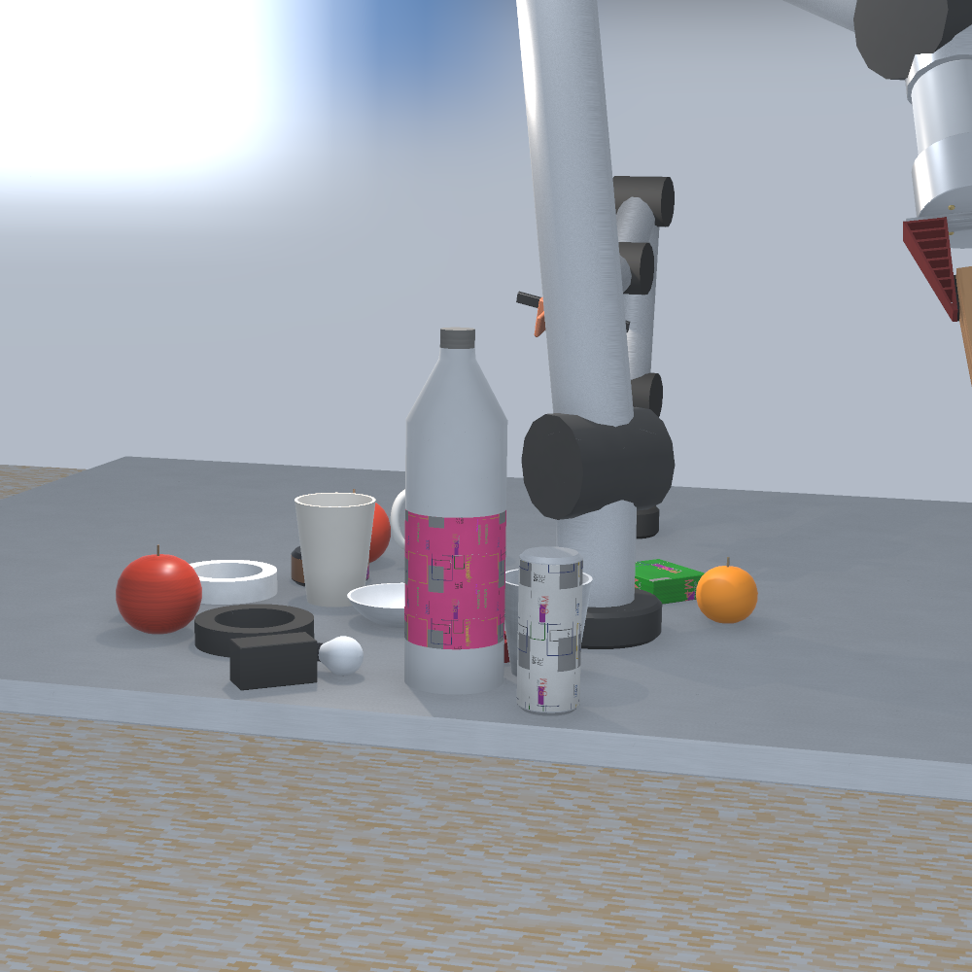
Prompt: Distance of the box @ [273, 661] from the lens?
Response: Roughly 157 cm.

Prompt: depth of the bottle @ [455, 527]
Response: Roughly 153 cm.

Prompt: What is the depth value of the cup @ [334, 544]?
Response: Roughly 184 cm.

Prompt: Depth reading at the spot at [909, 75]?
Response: Roughly 142 cm.

